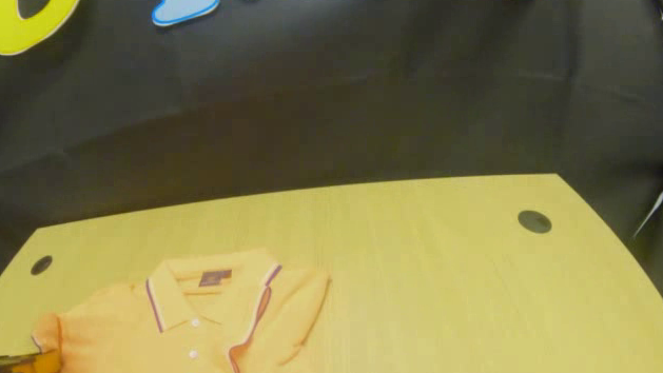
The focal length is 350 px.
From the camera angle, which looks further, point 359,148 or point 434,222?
point 359,148

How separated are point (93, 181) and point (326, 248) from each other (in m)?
0.517

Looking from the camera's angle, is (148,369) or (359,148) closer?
(148,369)

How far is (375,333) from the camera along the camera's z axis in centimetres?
31.4

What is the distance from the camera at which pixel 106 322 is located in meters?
0.335

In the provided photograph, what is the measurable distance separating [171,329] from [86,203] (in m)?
0.480

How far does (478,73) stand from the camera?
0.516 metres

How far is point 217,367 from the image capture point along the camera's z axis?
274 mm

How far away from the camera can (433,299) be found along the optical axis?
35.1 centimetres

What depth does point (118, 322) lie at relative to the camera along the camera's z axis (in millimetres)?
335

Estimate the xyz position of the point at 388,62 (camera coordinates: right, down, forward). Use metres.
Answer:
(0.093, -0.231, 0.514)

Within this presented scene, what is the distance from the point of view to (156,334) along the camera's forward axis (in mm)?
321

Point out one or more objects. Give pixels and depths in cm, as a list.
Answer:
- shirt (151, 372): 27.0 cm

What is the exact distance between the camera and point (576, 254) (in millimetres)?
385

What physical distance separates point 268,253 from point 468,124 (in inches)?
16.63

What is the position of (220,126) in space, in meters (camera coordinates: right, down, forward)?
(-0.185, -0.122, 0.555)

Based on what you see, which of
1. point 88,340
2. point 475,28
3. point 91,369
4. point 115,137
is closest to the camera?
point 91,369

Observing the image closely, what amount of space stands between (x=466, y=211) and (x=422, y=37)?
0.325 m
